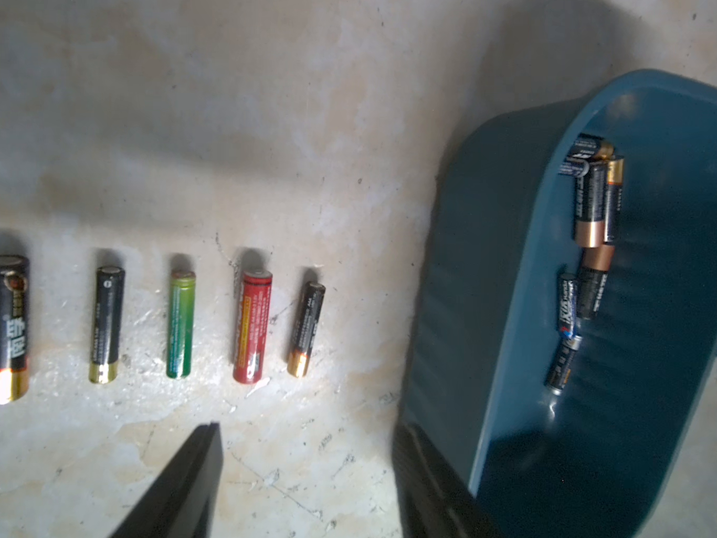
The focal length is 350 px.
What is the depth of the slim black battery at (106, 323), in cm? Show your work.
True size ≈ 4.5 cm
Edge pixels: (102, 383), (111, 265)
Size in pixels = √((111 − 102)² + (383 − 265)²) = 118 px
Distance = focal length × true size ÷ size in pixels = 350 × 4.5 ÷ 118 = 13.3 cm
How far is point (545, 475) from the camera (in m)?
0.252
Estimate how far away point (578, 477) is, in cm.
24.3
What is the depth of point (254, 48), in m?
0.139
